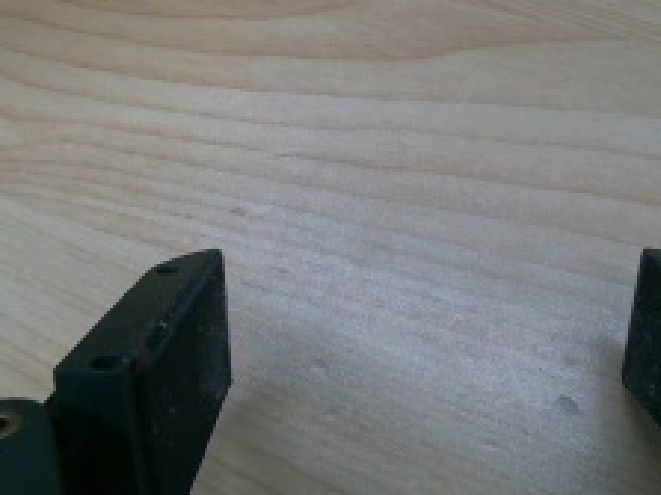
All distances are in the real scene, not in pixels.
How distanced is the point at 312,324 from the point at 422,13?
84mm

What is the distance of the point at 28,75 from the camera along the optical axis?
0.531 feet

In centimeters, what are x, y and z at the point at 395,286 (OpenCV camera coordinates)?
(1.2, 0.7, 11.7)

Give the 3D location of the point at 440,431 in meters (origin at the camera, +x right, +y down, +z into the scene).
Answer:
(0.018, 0.030, 0.102)

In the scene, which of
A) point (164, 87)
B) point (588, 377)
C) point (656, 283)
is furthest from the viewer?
point (164, 87)

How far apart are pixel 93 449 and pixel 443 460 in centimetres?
5.5

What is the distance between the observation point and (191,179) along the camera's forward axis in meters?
0.137

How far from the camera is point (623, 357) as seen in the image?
103 millimetres

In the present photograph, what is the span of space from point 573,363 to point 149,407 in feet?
0.229

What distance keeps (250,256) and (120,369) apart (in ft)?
0.201

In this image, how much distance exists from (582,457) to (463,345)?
26 mm

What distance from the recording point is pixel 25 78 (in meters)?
0.162

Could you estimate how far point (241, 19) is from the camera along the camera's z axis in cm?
16.2

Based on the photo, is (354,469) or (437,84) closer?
(354,469)

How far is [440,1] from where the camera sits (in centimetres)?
15.6

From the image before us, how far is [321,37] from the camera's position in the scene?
0.155m

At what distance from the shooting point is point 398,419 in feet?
0.341

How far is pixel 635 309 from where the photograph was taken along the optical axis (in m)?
0.087

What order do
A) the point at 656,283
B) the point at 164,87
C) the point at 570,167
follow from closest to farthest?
the point at 656,283 < the point at 570,167 < the point at 164,87

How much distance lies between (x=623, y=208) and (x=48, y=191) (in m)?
0.117

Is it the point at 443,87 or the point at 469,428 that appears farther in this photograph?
the point at 443,87

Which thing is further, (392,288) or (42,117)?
(42,117)

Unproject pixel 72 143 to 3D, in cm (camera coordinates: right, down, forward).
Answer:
(-5.7, -2.3, 14.7)
